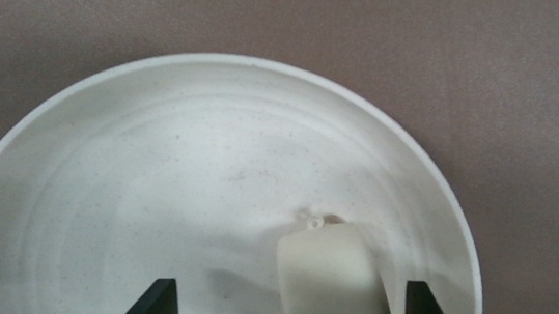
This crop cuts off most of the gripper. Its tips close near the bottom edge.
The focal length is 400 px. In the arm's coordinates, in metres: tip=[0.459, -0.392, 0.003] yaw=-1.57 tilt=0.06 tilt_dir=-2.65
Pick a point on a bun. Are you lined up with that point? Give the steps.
Bun: at (334, 306)
Going straight down, the gripper lands at: (291, 305)
Offset right in the image ≈ 0.016 m
Offset up in the image ≈ 0.013 m
Image right, in the arm's axes = (cos(yaw), sin(yaw)) = (cos(-1.57), sin(-1.57)) = (0.001, -1.000)
Image up, in the arm's axes = (-sin(yaw), cos(yaw)) = (1.000, 0.001)
Move = offset right × image right + offset up × image up = 0.016 × (0.001, -1.000) + 0.013 × (1.000, 0.001) = (0.013, -0.016) m
New position = tip + move = (0.459, -0.392) + (0.013, -0.016) = (0.472, -0.408) m
Length of the move = √(0.013² + (-0.016)²) = 0.021 m
Lined up (within 0.02 m)? 0.021 ≥ 0.02, so no
